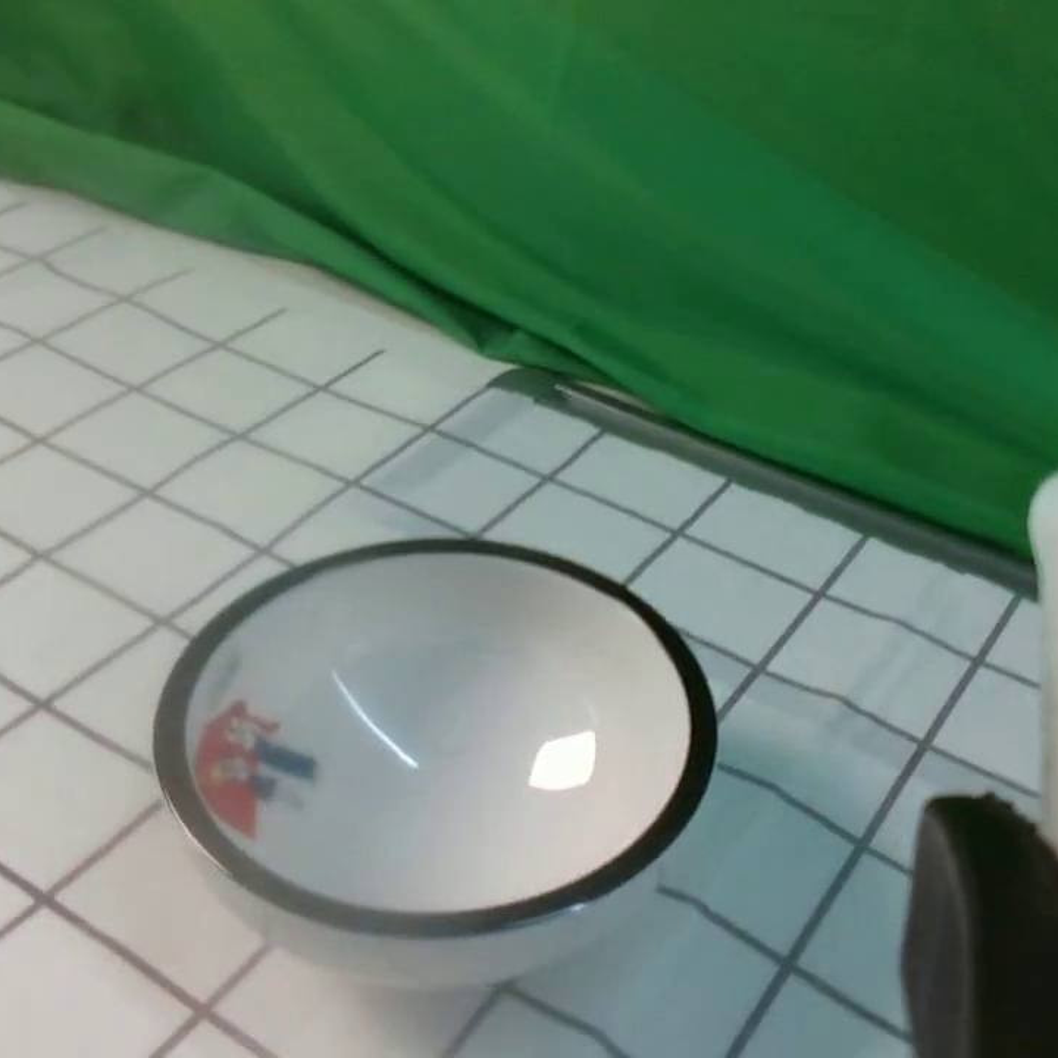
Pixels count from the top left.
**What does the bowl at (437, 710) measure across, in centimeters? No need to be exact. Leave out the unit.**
11

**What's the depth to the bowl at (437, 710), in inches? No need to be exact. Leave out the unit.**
12

